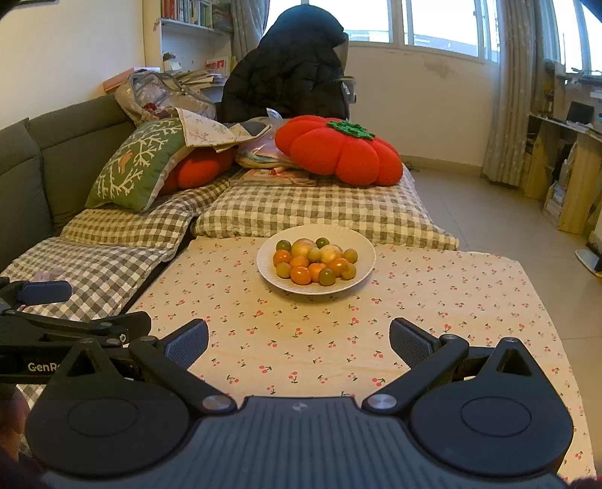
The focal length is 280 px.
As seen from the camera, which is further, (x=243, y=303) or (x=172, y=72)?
(x=172, y=72)

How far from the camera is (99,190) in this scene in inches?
26.26

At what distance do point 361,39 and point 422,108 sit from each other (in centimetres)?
82.1

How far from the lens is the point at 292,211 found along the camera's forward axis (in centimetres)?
62.6

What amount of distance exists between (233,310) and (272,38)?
4.870 feet

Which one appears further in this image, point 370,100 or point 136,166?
point 370,100

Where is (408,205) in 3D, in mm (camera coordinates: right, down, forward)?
(259, -120, 621)

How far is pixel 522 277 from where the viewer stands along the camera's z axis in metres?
0.466

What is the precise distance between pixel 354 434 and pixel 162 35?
6.672 ft

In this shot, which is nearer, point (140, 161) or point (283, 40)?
point (140, 161)

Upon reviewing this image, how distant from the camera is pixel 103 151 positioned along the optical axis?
83.2cm

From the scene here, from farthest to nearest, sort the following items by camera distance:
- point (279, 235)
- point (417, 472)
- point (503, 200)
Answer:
point (503, 200) > point (279, 235) > point (417, 472)

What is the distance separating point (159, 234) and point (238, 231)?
190mm

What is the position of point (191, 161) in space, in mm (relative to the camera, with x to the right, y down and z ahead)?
(-314, -276, 743)

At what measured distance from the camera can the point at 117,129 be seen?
2.910 ft

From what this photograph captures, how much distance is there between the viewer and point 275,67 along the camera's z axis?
1.182 metres

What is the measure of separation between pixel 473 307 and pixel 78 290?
28.57 inches

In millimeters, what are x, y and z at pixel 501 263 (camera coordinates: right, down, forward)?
(457, 17, 510)

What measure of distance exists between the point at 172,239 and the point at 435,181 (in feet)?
6.810

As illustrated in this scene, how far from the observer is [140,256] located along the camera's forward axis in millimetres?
523

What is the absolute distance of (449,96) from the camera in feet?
6.115

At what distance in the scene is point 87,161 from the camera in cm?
77.4

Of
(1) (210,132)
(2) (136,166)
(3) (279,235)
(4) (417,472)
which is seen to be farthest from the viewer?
(1) (210,132)
